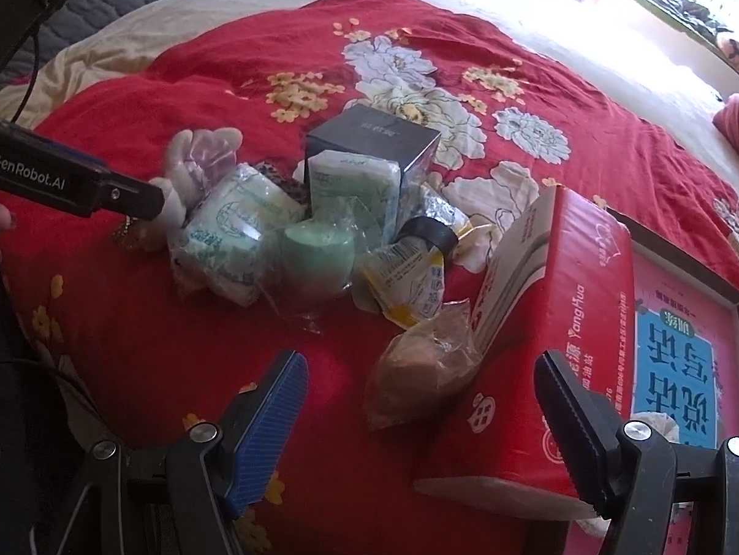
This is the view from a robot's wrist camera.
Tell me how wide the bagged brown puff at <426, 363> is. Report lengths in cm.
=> Around 4.0cm, I'd say.
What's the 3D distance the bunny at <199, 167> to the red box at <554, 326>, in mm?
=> Roughly 231mm.
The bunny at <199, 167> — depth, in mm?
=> I'd say 214mm.
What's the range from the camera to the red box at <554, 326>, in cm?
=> That's 15.8cm.
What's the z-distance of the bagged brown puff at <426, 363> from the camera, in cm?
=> Its depth is about 16.8cm.
